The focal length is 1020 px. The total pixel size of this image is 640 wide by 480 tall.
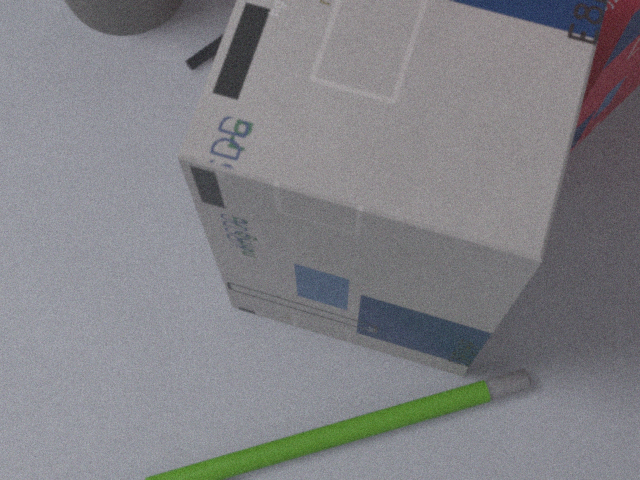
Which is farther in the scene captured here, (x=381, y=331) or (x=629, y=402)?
(x=629, y=402)

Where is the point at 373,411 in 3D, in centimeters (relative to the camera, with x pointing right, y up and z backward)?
(1.7, -5.5, -33.0)

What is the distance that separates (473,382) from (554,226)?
0.200 ft

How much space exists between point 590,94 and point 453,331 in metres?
0.078

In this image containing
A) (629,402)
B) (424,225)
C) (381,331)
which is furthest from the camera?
(629,402)

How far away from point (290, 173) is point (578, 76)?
0.215 ft

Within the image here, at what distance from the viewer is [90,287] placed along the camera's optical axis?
1.125ft

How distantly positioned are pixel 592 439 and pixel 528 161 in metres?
0.145

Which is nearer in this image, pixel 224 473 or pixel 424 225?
pixel 424 225

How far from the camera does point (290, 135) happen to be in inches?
8.50

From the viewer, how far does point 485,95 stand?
8.59 inches

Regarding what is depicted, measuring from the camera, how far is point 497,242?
20.8cm

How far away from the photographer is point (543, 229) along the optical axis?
209mm

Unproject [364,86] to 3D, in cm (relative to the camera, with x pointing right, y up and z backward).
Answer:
(1.0, 3.3, -21.9)

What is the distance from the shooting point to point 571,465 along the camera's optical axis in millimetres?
324

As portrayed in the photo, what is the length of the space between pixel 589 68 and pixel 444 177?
0.041 metres

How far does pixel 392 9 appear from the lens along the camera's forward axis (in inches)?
8.85

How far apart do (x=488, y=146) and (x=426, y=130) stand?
0.013 meters

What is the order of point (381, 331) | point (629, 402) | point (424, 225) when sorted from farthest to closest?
point (629, 402) > point (381, 331) > point (424, 225)

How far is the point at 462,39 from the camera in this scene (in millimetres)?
222

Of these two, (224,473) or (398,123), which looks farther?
(224,473)

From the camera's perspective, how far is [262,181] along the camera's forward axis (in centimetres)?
21.3

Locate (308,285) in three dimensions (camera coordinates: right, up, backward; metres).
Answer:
(-0.003, -0.013, -0.282)
